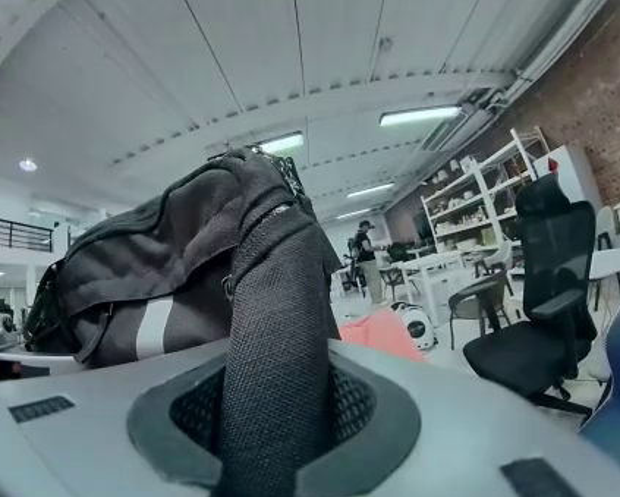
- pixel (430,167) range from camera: 203 in
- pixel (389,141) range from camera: 150 in
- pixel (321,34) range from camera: 57 in
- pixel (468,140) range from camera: 147 in
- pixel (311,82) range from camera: 80 in
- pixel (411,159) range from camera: 189 in
